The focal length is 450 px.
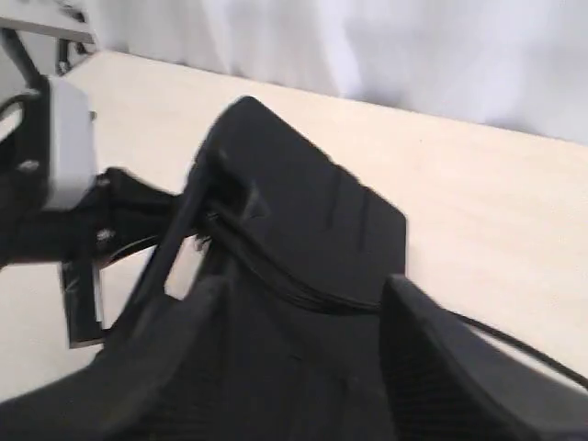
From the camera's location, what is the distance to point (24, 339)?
0.45 m

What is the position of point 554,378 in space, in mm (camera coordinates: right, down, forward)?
(221, 148, 385)

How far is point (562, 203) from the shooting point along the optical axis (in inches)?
20.15

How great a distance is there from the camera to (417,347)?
0.09 metres

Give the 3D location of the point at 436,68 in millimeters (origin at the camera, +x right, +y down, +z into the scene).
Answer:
(187, -174, 592)

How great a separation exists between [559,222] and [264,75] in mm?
458

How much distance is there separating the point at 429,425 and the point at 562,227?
0.48 metres

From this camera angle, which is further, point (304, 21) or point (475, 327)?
point (304, 21)

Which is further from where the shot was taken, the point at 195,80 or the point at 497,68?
the point at 195,80

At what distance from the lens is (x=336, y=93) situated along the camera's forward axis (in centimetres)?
68.2

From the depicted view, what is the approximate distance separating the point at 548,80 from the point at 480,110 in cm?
8.8

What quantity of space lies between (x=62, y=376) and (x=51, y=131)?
27.6cm

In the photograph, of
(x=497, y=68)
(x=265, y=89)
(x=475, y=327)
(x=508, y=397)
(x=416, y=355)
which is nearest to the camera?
(x=508, y=397)

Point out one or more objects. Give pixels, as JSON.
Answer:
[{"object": "case", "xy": [302, 212]}, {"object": "cord", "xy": [267, 267]}]

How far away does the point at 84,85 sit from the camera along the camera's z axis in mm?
753

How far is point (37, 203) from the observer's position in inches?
9.50

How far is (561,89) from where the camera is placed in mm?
539

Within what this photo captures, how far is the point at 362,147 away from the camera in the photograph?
1.972 feet
